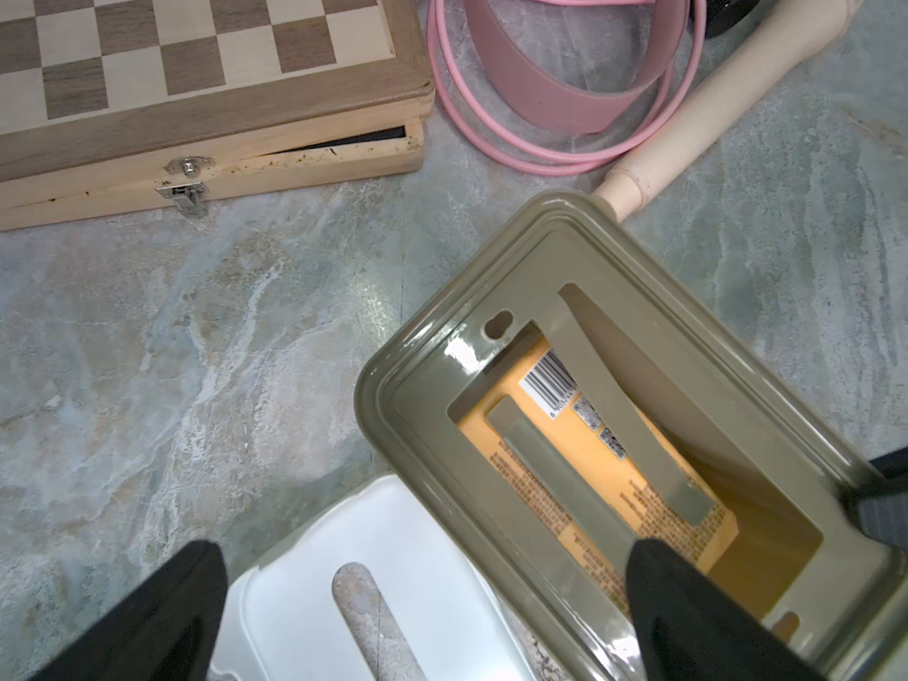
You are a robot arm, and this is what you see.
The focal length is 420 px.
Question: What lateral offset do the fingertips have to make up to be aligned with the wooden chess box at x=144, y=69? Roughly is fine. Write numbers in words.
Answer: left fifteen centimetres

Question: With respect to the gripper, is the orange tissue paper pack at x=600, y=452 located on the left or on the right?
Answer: right

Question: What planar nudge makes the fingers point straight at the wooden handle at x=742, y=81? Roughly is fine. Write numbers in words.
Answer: right twenty centimetres, then up ten centimetres

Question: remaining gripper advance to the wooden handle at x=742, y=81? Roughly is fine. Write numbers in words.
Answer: twenty-four centimetres

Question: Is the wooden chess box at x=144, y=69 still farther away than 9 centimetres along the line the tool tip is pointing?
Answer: yes

